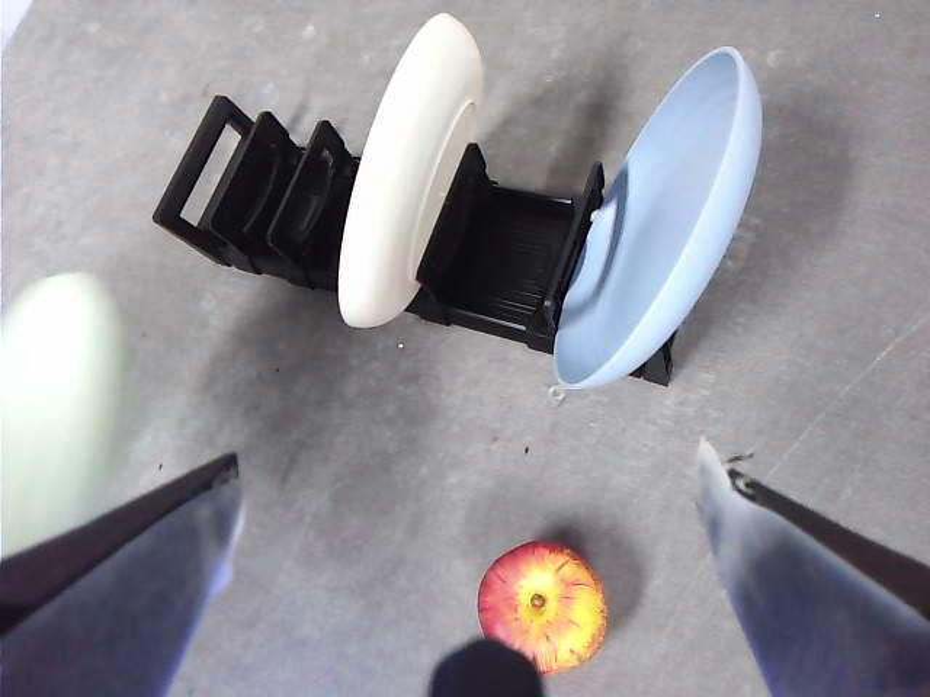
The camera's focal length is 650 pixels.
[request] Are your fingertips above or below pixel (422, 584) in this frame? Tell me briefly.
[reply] The fingertips appear above pixel (422, 584) in the frame.
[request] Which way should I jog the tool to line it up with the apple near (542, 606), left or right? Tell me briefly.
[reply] Going by the photo, right.
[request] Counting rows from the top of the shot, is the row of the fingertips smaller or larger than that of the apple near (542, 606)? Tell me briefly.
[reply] The row number is smaller for the fingertips.
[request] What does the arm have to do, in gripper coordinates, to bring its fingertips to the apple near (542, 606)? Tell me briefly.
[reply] It's 3.6 cm right, 18.7 cm down and 16.5 cm forward.
